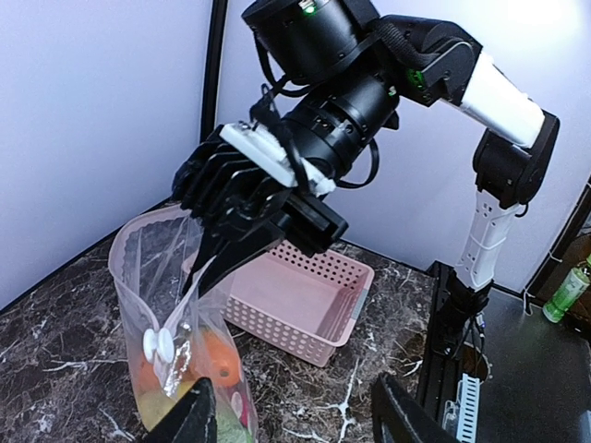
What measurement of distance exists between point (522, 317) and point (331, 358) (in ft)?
1.73

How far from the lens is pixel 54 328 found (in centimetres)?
42.8

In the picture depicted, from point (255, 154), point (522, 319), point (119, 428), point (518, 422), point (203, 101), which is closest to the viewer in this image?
point (255, 154)

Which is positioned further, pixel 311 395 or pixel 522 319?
pixel 522 319

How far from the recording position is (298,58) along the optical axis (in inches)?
6.67

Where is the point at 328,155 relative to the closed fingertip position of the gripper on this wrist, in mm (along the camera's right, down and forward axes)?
(22, -95, 97)

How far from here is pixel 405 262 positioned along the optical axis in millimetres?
817

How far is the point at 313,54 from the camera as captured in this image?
0.17 meters

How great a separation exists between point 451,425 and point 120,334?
1.867 feet

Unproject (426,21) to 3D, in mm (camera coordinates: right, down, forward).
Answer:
(97, -141, 176)

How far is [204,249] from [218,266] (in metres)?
0.01

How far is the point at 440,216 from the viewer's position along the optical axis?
724 millimetres

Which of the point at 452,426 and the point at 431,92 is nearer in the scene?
the point at 431,92

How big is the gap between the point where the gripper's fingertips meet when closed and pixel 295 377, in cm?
41.2

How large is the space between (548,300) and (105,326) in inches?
40.65

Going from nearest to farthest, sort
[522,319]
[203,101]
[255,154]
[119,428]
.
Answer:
1. [255,154]
2. [119,428]
3. [522,319]
4. [203,101]

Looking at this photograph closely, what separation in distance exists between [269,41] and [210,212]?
0.12 m

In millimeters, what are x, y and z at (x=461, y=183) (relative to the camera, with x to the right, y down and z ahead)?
(410, -94, 669)

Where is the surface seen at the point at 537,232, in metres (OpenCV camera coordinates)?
(0.623, 0.023, 0.619)

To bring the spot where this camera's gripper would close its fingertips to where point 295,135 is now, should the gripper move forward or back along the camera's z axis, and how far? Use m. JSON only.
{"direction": "forward", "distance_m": 0.098}

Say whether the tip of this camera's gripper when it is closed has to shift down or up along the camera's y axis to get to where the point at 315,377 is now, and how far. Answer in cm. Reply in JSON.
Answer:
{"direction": "down", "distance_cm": 19.3}

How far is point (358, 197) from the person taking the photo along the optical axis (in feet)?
2.62

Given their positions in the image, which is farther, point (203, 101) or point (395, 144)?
point (203, 101)

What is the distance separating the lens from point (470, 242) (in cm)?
45.0

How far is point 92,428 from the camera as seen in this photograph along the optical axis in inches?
12.47

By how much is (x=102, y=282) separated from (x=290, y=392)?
406 mm

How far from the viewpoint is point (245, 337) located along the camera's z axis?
0.51m
